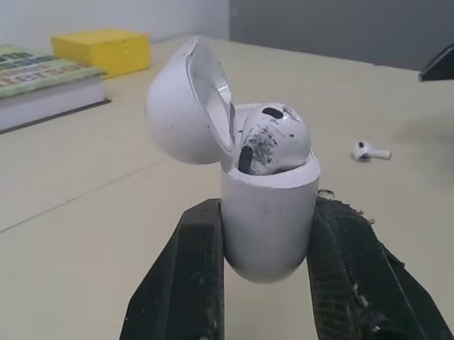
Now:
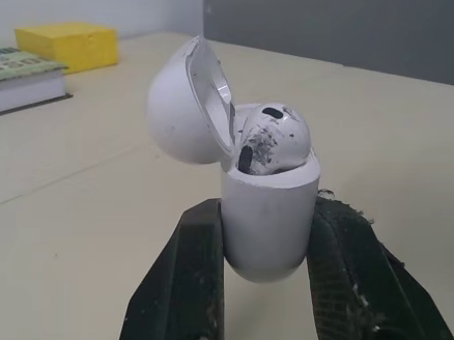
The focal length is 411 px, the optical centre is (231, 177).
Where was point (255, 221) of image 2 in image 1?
moved
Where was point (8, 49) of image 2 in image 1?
[47, 57]
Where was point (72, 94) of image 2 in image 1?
[110, 99]
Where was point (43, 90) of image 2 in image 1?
[83, 96]
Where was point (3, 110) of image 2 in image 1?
[47, 116]
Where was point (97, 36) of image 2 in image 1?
[131, 42]
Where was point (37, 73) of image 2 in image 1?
[78, 79]
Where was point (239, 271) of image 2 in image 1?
on the gripper
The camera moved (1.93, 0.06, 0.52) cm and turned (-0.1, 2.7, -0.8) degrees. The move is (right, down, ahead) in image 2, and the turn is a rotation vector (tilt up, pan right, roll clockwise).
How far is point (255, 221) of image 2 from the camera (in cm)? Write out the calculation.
Same point in image 1: it moved, so can't triangulate
Depth ≈ 7.8 cm
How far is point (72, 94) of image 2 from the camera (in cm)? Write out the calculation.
Same point in image 1: (110, 99)
Lens distortion: small
Corrected for the turn = (110, 99) rotated by (0.1, -2.7, 0.8) degrees = (90, 95)
Shift in x = 90 - 72 = 18 px
Pixels from centre = 90 - 231 = -141 px
Depth = (focal length · move right - pixels from centre · move ahead) / shift = (411 · 1.93 - (-141) · 0.52) / 18 = (793.23 - (-73.32)) / 18 = 866.55 / 18 = 48.1 cm
